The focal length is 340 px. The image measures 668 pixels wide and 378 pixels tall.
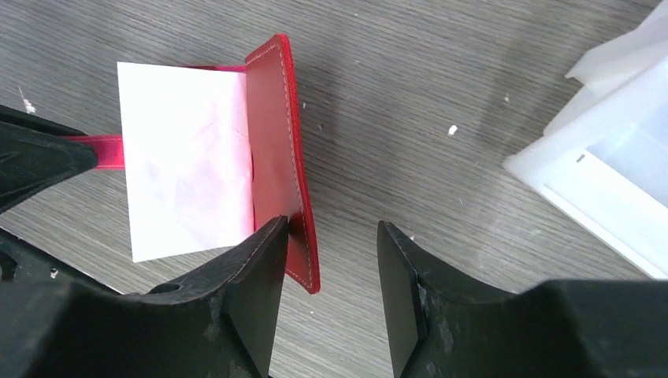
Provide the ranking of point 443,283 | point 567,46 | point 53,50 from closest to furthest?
1. point 443,283
2. point 567,46
3. point 53,50

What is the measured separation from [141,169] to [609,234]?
0.212 metres

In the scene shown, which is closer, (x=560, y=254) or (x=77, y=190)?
(x=560, y=254)

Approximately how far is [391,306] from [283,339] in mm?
134

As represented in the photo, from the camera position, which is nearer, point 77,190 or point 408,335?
point 408,335

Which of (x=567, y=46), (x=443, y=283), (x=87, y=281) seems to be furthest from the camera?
(x=87, y=281)

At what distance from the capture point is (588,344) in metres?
0.031

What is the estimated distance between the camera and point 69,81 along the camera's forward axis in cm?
22.1

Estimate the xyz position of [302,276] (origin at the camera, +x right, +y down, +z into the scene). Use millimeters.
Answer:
(-15, 38, 150)

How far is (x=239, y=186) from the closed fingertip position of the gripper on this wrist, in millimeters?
66

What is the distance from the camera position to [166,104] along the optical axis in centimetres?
16.6

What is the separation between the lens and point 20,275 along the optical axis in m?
0.259

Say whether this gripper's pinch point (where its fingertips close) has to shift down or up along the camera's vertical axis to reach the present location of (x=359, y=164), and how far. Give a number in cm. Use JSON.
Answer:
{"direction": "up", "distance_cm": 3.1}

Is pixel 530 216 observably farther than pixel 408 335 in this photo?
Yes

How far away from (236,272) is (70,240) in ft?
0.750

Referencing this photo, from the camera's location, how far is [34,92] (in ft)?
0.749

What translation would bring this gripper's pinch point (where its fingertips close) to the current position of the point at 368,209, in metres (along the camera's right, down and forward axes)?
(0.021, -0.006, 0.043)

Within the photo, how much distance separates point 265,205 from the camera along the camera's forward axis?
17.6cm

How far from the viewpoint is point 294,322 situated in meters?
0.215

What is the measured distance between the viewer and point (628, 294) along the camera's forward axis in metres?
0.033

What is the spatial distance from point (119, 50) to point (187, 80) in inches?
3.02

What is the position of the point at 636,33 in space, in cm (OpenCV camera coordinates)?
(10.5, -5.5, 11.9)

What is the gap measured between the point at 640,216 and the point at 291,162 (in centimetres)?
13.7

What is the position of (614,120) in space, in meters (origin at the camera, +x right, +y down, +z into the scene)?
(0.086, -0.022, 0.104)

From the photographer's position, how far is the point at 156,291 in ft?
0.247

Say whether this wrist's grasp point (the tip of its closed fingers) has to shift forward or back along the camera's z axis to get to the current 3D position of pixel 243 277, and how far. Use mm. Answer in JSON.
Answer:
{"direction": "back", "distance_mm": 65}

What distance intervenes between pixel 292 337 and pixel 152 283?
106 mm
